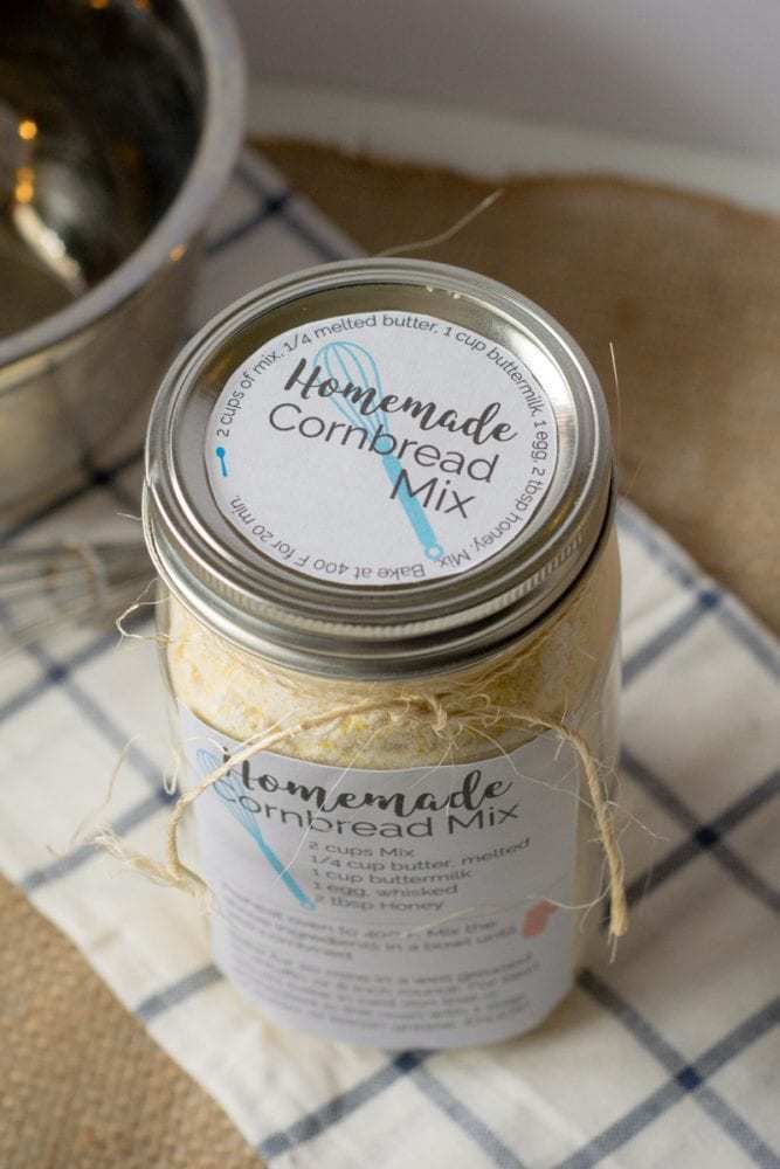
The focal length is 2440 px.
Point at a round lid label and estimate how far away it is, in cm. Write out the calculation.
Position in the image: (380, 449)
Edge pixels: (205, 452), (556, 442)
Span in pixels = √((556 − 205)² + (452 − 442)²) = 351 px
Physical span ≈ 7.0 cm
Distance from the camera = focal length × physical span / span in pixels = 2440 × 7.0 / 351 = 48.7 cm
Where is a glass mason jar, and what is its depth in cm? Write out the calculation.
Position in the image: (390, 645)
Edge pixels: (372, 260), (419, 1043)
Span in pixels = √((419 − 372)² + (1043 − 260)²) = 784 px
Physical span ≈ 15.8 cm
Distance from the camera = focal length × physical span / span in pixels = 2440 × 15.8 / 784 = 49.2 cm
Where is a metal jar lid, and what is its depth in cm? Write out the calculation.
Position in the image: (375, 610)
Edge pixels: (147, 533), (611, 445)
Span in pixels = √((611 − 147)² + (533 − 445)²) = 472 px
Physical span ≈ 9.1 cm
Distance from the camera = focal length × physical span / span in pixels = 2440 × 9.1 / 472 = 47.0 cm
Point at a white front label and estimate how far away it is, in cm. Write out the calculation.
Position in the image: (392, 890)
Edge pixels: (202, 858), (571, 921)
Span in pixels = √((571 − 202)² + (921 − 858)²) = 374 px
Physical span ≈ 8.3 cm
Distance from the camera = focal length × physical span / span in pixels = 2440 × 8.3 / 374 = 54.1 cm
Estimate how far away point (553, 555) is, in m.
0.464
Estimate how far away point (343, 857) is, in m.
0.519
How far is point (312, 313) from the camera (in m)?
0.502
